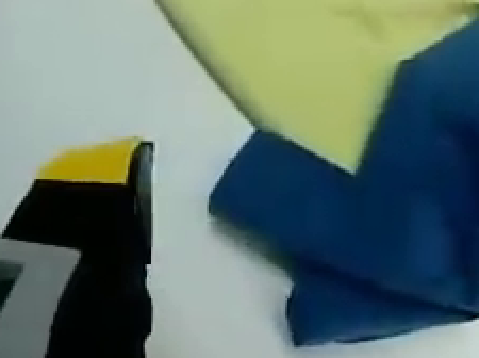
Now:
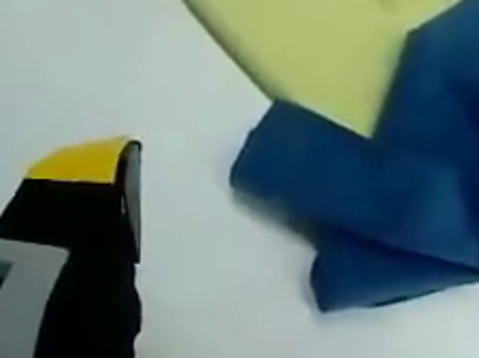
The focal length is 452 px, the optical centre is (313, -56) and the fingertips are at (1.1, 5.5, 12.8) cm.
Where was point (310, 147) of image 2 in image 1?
[292, 178]
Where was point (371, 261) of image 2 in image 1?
[347, 297]
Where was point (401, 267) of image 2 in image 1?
[377, 305]
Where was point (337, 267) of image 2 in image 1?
[312, 302]
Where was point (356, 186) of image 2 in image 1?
[337, 220]
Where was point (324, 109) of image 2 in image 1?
[308, 141]
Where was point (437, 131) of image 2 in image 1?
[424, 165]
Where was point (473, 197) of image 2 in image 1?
[458, 233]
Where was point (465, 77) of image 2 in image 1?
[456, 109]
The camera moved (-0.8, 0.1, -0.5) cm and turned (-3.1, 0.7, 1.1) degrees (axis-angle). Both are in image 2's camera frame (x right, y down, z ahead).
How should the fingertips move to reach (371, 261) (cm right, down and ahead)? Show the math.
Same point in image 1: (347, 297)
Lens distortion: too large to triangulate
Estimated depth ~ 13.8 cm
Right of the camera ~ 2.2 cm
Down from the camera ~ 11.9 cm
Offset = (right, down, depth) - fingertips = (2.2, 11.9, 13.8) - (1.1, 5.5, 12.8) = (1.1, 6.4, 1.0) cm
Between the fingers? no
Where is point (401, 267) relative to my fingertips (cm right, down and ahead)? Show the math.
Same point in image 1: (377, 305)
Lens distortion: large, but it mostly cancels out here
Corrected for the turn = (377, 305) rotated by (3.1, -0.7, -1.1) degrees = (375, 265)
Parallax in x = 375 - 401 = -26 px
Pixels from centre = 375 - 313 = 62 px
Depth = (focal length * move right - pixels from centre * move ahead) / parallax = (452 * (-0.8) - 62 * (-0.5)) / (-26) = (-361.6 - (-31)) / (-26) = -330.6 / (-26) = 12.7 cm
Right of the camera ~ 3.1 cm
Down from the camera ~ 11.4 cm
Offset = (right, down, depth) - fingertips = (3.1, 11.4, 12.7) - (1.1, 5.5, 12.8) = (2.0, 5.9, -0.1) cm
Between the fingers? no
